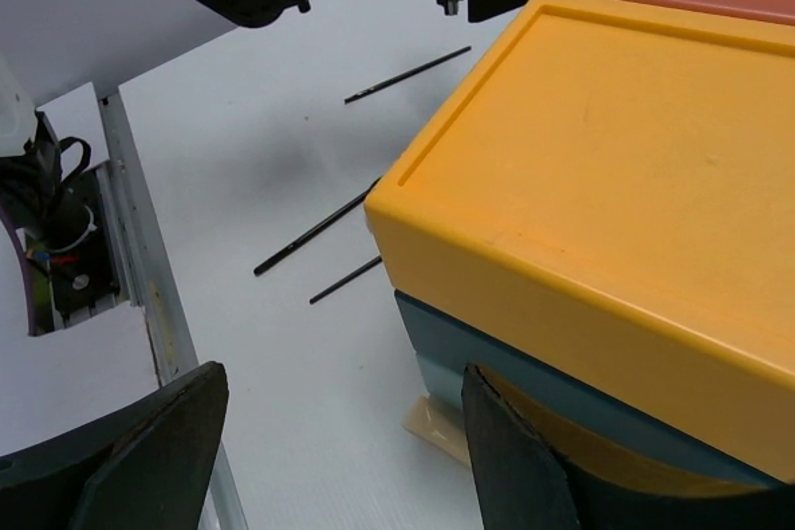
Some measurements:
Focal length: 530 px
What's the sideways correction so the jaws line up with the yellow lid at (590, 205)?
Approximately 9.3 centimeters right.
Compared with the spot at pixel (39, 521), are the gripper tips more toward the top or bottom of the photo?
The gripper tips are closer to the top edge than the spot at pixel (39, 521).
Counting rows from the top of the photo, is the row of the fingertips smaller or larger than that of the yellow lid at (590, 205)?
The row number is larger for the fingertips.
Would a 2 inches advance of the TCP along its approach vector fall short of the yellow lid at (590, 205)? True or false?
True
